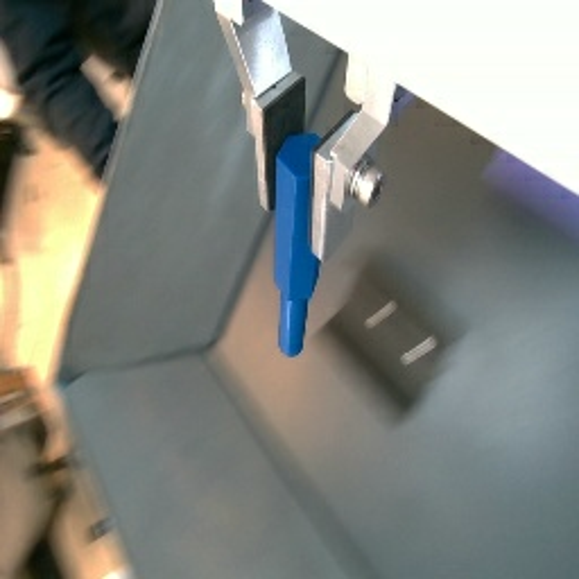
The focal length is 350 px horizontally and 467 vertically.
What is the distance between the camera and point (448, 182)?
14.78 inches

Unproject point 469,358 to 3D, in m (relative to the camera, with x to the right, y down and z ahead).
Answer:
(0.190, 0.053, 0.358)

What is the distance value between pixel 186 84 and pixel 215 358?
295mm

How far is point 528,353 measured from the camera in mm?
331

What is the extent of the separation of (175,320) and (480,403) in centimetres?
40.5

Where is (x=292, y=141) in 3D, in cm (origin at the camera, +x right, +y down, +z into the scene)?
(0.4, -4.5, 14.2)

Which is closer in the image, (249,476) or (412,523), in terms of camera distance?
(412,523)

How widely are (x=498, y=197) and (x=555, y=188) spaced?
68 millimetres

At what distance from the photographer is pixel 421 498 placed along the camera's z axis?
377mm

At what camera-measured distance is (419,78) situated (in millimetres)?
71

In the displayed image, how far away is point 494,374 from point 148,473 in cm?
42.3

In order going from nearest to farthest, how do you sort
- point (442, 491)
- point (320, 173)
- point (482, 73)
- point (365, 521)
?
1. point (482, 73)
2. point (320, 173)
3. point (442, 491)
4. point (365, 521)

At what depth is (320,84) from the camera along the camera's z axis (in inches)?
18.03

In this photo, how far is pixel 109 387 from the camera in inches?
20.72

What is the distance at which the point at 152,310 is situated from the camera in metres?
0.524

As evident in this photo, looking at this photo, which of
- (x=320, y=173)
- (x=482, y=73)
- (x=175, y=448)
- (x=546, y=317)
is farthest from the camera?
(x=175, y=448)

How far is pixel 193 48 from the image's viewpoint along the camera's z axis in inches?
17.08

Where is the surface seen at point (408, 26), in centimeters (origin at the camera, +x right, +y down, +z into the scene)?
(2.5, -3.9, 7.0)

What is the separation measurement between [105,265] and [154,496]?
0.810 feet

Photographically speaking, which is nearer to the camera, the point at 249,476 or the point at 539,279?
the point at 539,279

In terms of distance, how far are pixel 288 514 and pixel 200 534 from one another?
0.359 feet

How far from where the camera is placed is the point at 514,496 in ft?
1.089

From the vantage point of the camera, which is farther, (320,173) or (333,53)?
(333,53)
